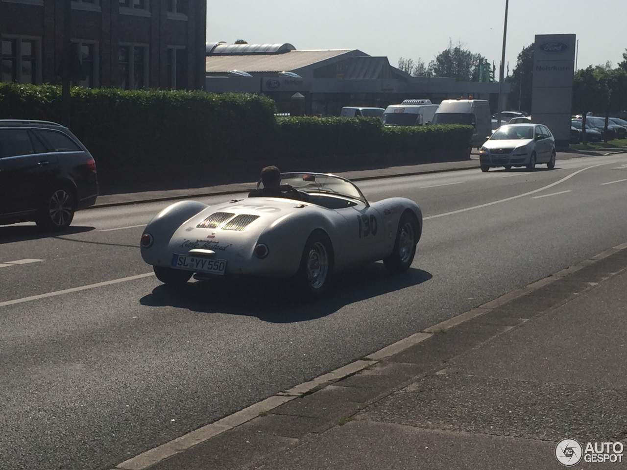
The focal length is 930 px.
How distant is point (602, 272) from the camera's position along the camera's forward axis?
1045 centimetres

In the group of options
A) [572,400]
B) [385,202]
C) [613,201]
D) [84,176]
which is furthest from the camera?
[613,201]

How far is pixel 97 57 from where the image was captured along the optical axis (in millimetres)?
33812

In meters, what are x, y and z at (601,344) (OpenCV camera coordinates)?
(2.13, 0.81, 6.86)

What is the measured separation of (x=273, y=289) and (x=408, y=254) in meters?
2.05

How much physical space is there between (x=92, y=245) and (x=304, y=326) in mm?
5692

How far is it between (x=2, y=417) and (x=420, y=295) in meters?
5.13

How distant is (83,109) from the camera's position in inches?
898

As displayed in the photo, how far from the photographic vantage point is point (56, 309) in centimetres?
840

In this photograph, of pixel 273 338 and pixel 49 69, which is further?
pixel 49 69

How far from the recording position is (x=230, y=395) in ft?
19.3

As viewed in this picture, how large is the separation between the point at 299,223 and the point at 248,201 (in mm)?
1018

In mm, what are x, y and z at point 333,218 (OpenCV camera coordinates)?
(196, -162, 9203)

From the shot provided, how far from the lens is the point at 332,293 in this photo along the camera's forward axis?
31.3 ft

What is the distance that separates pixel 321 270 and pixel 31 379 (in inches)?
140

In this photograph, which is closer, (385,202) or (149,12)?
(385,202)

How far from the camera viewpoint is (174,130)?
84.9 feet

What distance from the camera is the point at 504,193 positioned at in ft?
76.2

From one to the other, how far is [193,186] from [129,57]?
13208 millimetres

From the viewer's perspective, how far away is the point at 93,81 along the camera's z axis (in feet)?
111

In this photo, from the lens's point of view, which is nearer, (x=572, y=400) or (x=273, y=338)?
(x=572, y=400)

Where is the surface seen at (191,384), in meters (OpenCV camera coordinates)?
(-0.80, 0.98, 6.09)

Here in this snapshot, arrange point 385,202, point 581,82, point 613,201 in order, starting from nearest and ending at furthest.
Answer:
point 385,202 < point 613,201 < point 581,82
